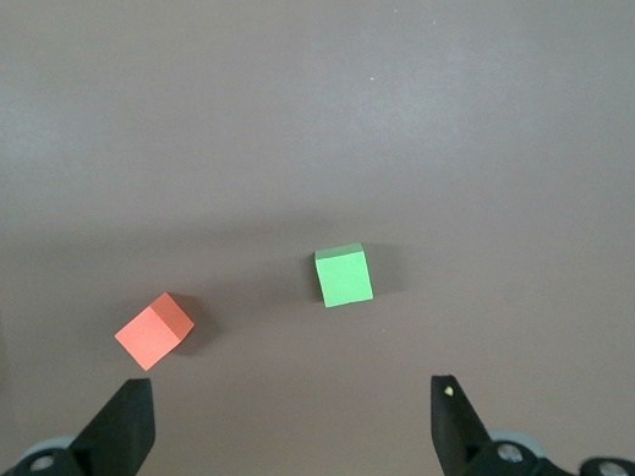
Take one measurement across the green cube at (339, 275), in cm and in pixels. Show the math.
True size ≈ 6.0 cm
Opposite edges: (319, 280), (368, 270)
Size in pixels = √((368 - 319)² + (280 - 270)²) = 50 px
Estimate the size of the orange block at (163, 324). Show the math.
True size ≈ 8.3 cm
Opposite edges: (130, 353), (183, 308)
Size in pixels = √((183 - 130)² + (353 - 308)²) = 70 px
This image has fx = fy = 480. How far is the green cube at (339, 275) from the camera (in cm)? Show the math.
Distance = focal length × true size / size in pixels = 480 × 6.0 / 50 = 57.6 cm
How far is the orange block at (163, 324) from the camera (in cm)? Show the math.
Distance = focal length × true size / size in pixels = 480 × 8.3 / 70 = 56.9 cm
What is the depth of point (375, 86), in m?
0.593
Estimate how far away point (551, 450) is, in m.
0.649
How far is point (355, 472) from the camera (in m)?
0.659
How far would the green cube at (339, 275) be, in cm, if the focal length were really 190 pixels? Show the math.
Distance = focal length × true size / size in pixels = 190 × 6.0 / 50 = 22.8 cm
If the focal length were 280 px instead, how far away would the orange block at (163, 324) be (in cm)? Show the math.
Distance = focal length × true size / size in pixels = 280 × 8.3 / 70 = 33.2 cm
